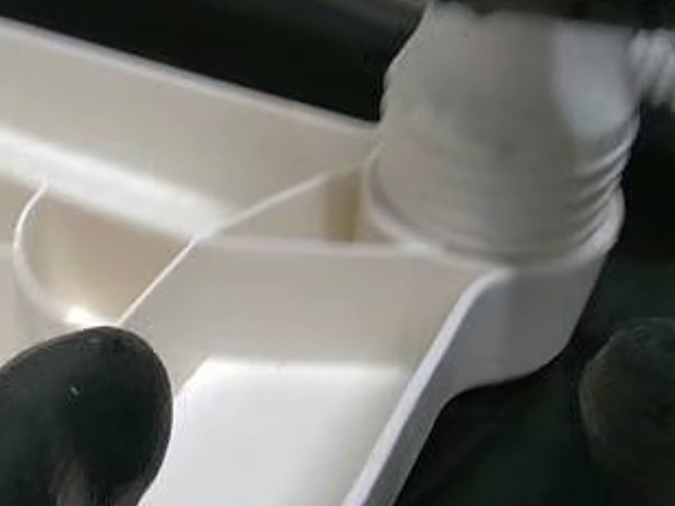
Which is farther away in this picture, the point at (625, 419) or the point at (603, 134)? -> point at (603, 134)
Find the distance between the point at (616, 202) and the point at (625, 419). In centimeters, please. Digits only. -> 10.9
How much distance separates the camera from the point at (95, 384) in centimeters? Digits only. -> 8.1
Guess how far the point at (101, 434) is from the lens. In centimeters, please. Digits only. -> 7.8
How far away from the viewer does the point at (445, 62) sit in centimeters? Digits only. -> 17.0
